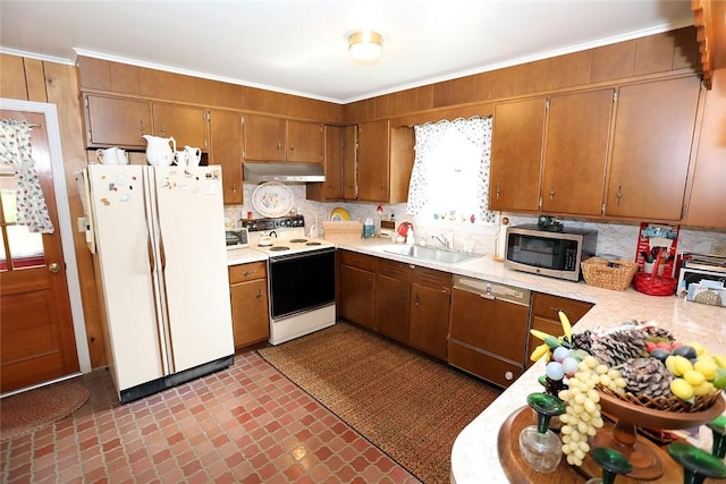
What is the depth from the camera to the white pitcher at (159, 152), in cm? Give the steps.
Edges: (145, 150), (176, 150)
Actual size parallel to the image plane ≈ 22.5 cm
Size in pixels = 176 - 145 = 31 px
Focal length ≈ 360 px
Distance from the camera = focal length × actual size / size in pixels = 360 × 22.5 / 31 = 261.3 cm
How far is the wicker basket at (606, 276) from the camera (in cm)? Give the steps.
Edges: (581, 264), (637, 270)
Actual size parallel to the image plane ≈ 36.0 cm
Size in pixels = √((637 - 581)² + (270 - 264)²) = 56 px
Distance from the camera = focal length × actual size / size in pixels = 360 × 36.0 / 56 = 231.4 cm
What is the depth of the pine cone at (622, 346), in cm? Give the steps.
Edges: (590, 346), (646, 346)
Actual size parallel to the image plane ≈ 13.9 cm
Size in pixels = 646 - 590 = 56 px
Distance from the camera = focal length × actual size / size in pixels = 360 × 13.9 / 56 = 89.4 cm
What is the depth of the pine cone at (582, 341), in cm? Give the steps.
Edges: (588, 329), (588, 353)
Actual size parallel to the image plane ≈ 6.1 cm
Size in pixels = 353 - 329 = 24 px
Distance from the camera = focal length × actual size / size in pixels = 360 × 6.1 / 24 = 91.5 cm
